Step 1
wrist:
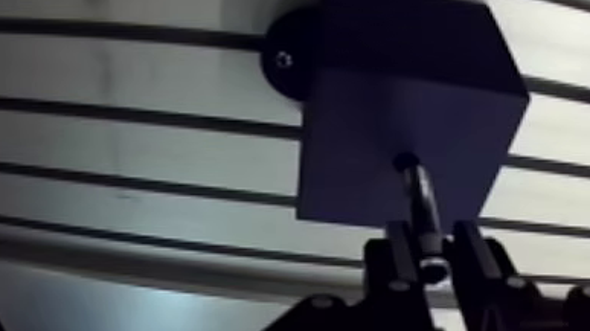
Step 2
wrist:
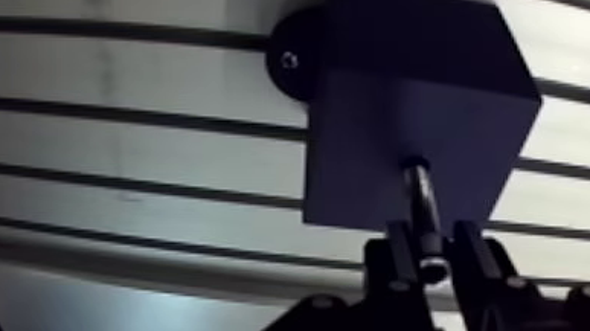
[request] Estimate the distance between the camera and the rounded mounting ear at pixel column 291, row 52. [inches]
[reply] 9.7
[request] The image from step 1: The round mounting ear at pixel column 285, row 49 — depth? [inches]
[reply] 9.9
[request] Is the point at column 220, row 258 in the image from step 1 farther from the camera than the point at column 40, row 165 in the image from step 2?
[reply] yes
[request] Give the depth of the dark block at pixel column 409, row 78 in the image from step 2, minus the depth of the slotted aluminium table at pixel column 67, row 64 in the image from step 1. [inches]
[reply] -3.6
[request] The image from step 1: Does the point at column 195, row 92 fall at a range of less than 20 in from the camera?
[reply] yes
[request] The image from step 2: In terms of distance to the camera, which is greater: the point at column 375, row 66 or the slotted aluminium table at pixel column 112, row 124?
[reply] slotted aluminium table at pixel column 112, row 124
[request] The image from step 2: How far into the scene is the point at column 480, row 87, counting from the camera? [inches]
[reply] 7.4
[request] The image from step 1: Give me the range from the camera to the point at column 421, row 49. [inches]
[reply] 8.1
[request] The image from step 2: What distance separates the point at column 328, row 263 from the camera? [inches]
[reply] 14.4
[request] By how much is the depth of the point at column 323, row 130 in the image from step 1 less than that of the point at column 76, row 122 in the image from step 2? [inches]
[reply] 3.5
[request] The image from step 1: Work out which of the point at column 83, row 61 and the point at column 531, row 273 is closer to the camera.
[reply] point at column 83, row 61
